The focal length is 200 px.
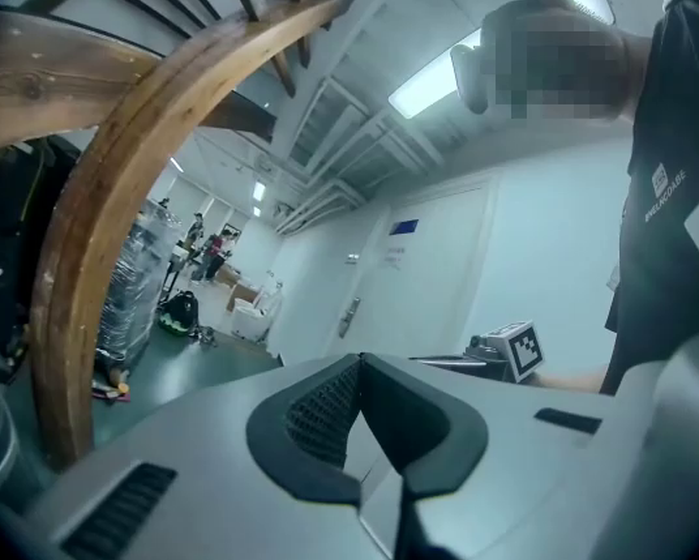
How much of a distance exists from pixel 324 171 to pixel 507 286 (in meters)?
2.175

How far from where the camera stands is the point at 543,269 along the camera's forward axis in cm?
62.1

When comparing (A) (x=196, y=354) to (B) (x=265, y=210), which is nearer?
(A) (x=196, y=354)

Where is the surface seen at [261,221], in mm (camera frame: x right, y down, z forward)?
(-2320, -1502, 4785)

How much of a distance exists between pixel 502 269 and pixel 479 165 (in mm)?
874

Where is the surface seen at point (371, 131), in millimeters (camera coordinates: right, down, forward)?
(165, -1209, 1335)

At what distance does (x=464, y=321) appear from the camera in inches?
33.73

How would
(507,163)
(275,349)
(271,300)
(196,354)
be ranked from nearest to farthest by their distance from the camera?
(507,163)
(196,354)
(275,349)
(271,300)

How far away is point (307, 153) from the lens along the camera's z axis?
7.882 feet

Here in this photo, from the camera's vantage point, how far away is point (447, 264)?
3.504ft

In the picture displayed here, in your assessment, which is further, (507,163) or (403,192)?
(403,192)

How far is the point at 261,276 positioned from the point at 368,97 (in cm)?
453.7

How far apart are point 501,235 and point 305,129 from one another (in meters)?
2.339

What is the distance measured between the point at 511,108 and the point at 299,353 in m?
2.950

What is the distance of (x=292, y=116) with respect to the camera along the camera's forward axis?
1.520 metres

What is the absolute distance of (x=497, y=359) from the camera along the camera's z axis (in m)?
0.211

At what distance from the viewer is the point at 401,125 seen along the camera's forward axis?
1161 millimetres

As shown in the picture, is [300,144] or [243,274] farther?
[243,274]

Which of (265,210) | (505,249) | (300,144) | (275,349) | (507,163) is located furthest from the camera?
(265,210)

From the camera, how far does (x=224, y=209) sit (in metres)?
4.495

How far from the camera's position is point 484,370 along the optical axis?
0.656ft

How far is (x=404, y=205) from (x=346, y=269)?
87.8 centimetres

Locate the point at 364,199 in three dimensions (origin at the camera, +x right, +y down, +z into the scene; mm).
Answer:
(184, -1018, 2336)
